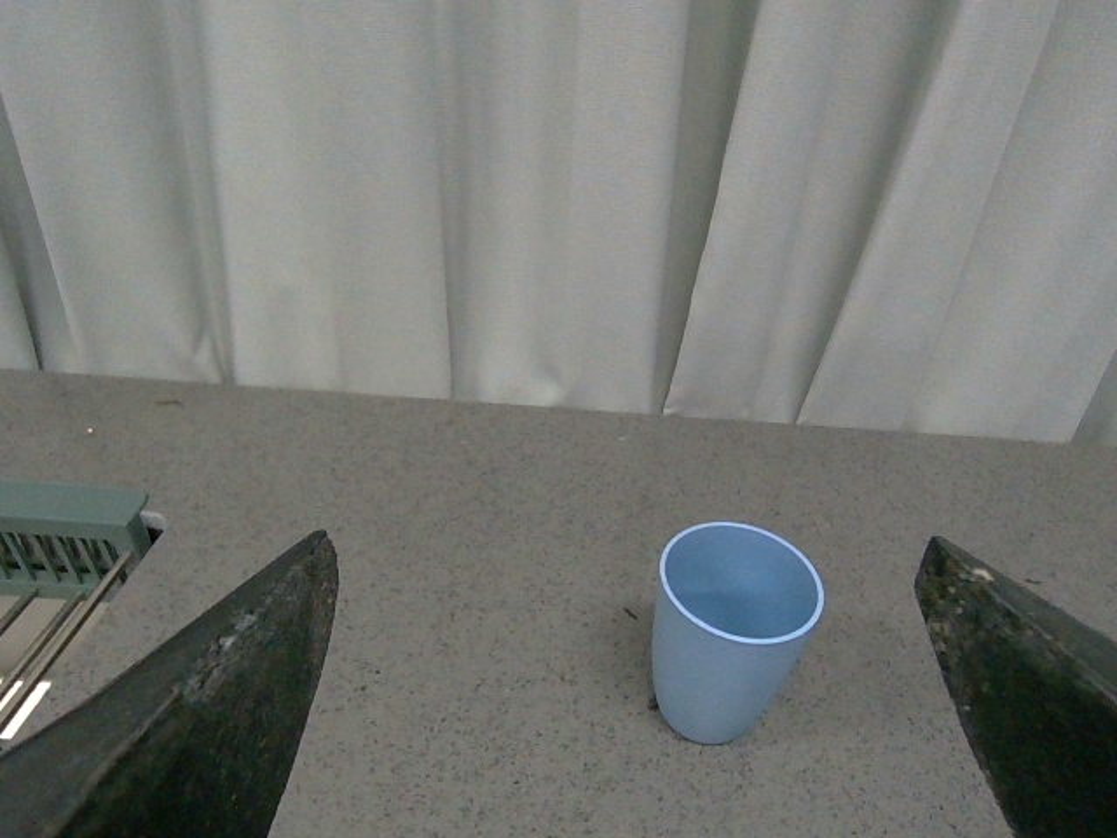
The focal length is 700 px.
Query: Compute the real length of the cup.
Result: 115mm
Query: How broad is the cup?
Result: 72mm
Query: Checking: how far is the cup from my camera right now?
Result: 391mm
